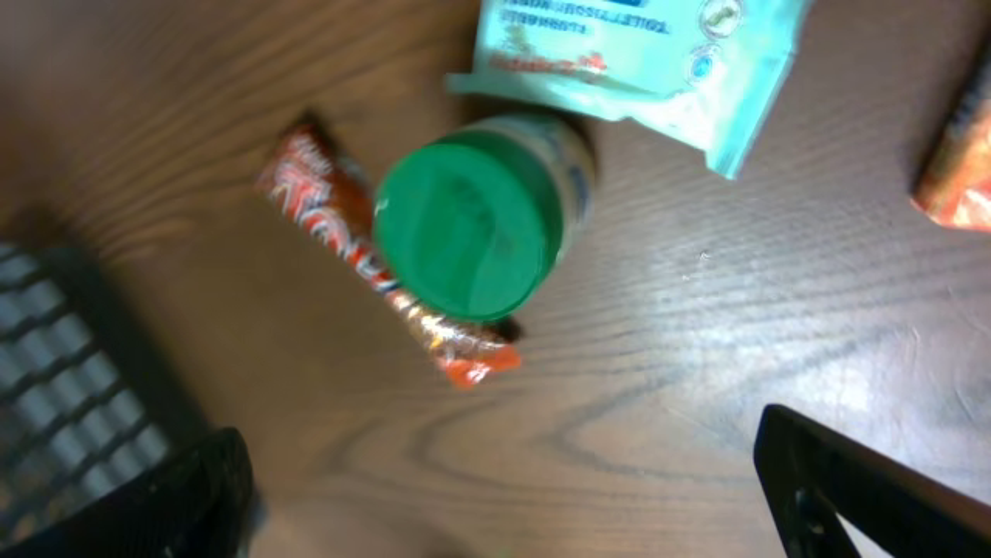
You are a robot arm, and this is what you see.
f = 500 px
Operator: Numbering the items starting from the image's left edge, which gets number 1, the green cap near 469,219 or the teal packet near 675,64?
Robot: the green cap
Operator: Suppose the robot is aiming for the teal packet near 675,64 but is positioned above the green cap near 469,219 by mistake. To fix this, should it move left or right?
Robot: right
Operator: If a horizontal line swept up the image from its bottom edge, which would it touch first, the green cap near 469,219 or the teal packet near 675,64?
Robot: the green cap
